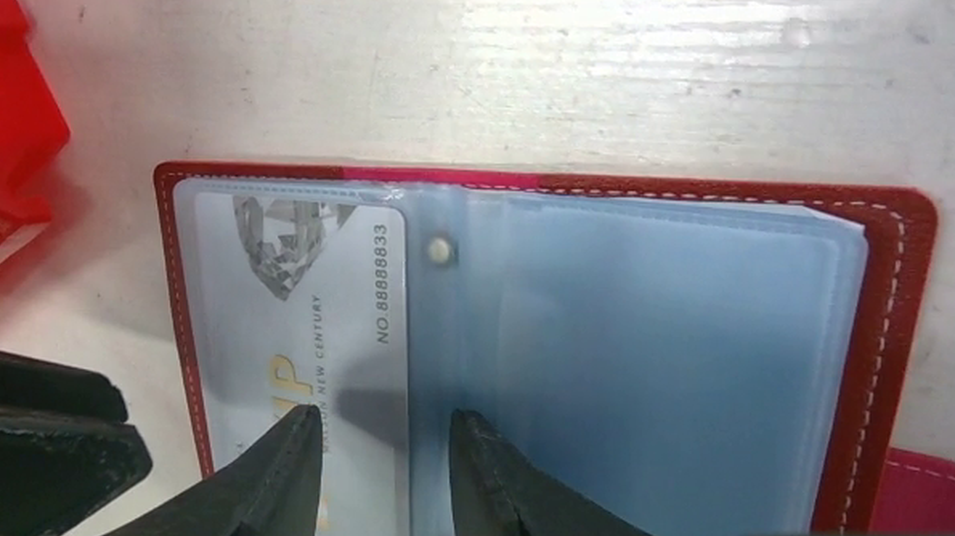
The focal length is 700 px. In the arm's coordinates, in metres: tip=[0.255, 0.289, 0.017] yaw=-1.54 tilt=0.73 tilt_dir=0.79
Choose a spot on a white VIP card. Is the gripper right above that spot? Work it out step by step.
White VIP card: at (292, 262)
Spot straight below the gripper: (389, 419)
Error right in the picture ≈ -0.025 m
Error up in the picture ≈ 0.031 m
Picture right, in the arm's axes = (cos(yaw), sin(yaw)) = (cos(-1.54), sin(-1.54)) = (0.031, -1.000)
Picture up, in the arm's axes = (-sin(yaw), cos(yaw)) = (1.000, 0.031)
Move = error right * picture right + error up * picture up = -0.025 * (0.031, -1.000) + 0.031 * (1.000, 0.031) = (0.030, 0.026) m
Goal = tip + move = (0.255, 0.289) + (0.030, 0.026) = (0.285, 0.315) m
Length of the move = sqrt(0.030^2 + 0.026^2) = 0.040 m
Lined up (within 0.02 m)? 0.040 >= 0.02, so no
